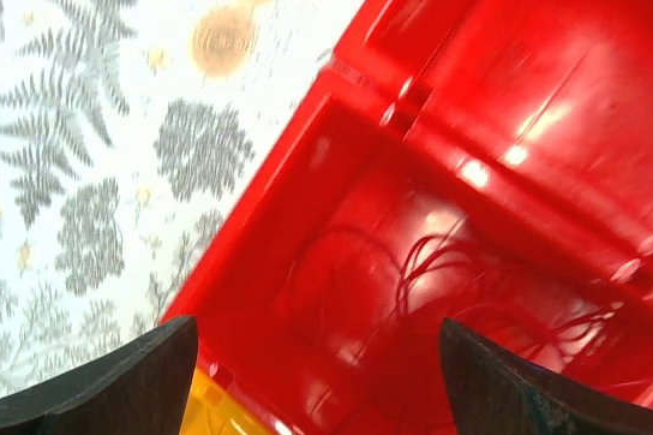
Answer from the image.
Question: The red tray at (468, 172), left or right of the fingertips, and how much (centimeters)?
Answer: That's 4.8 centimeters to the right.

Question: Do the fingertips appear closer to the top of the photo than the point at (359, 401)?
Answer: Yes.

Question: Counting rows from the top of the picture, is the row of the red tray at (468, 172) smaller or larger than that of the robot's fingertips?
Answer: The row number is smaller for the red tray at (468, 172).

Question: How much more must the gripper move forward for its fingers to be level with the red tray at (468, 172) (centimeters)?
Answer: Approx. 3.9 centimeters.

